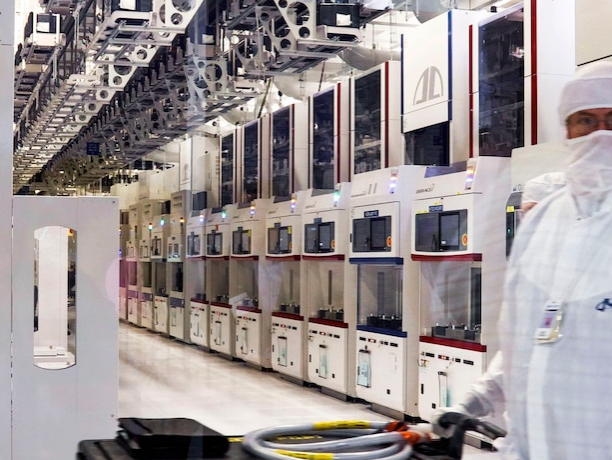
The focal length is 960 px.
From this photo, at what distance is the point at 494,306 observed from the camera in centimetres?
208

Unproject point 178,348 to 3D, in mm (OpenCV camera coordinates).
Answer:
(-1823, 1688, 13640)

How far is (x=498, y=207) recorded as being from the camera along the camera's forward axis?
2469 mm

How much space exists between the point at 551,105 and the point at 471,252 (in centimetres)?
370

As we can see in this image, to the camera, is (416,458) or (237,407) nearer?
(416,458)

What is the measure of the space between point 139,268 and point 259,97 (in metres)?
5.65

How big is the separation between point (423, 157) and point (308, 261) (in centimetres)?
227

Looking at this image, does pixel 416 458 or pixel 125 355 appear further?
pixel 125 355

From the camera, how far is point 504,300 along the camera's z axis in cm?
188

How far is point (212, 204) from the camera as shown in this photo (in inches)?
486

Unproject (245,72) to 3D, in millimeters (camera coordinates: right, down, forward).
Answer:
(-597, -1542, 9422)

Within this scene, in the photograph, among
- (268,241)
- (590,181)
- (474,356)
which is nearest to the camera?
(590,181)

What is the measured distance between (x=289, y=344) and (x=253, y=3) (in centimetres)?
340

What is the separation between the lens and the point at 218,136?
41.3 ft

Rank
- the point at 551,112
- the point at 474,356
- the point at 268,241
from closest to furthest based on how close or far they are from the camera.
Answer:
the point at 551,112
the point at 474,356
the point at 268,241

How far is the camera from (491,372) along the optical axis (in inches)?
76.5

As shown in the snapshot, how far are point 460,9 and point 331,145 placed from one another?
8.45 feet

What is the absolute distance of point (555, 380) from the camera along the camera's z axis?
1.77 metres

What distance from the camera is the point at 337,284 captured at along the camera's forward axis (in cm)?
907

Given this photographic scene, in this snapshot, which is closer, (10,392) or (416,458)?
(416,458)

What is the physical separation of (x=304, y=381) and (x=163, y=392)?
1407 millimetres

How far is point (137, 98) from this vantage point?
13.0 metres

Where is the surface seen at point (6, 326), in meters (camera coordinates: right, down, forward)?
(-1.17, 0.38, 3.73)
